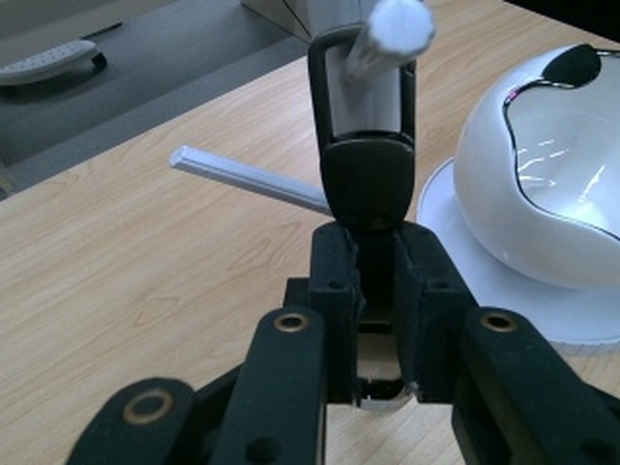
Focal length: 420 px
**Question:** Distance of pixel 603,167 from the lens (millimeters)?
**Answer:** About 255 millimeters from the camera.

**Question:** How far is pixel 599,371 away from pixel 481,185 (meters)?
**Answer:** About 0.124 meters.

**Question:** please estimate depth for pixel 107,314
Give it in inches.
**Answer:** Its depth is about 11.2 inches.

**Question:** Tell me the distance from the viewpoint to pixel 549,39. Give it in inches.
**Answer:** Estimated at 16.8 inches.

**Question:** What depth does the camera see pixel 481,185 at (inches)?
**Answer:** The camera is 8.3 inches from pixel 481,185.

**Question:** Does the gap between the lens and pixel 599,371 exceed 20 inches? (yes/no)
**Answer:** no

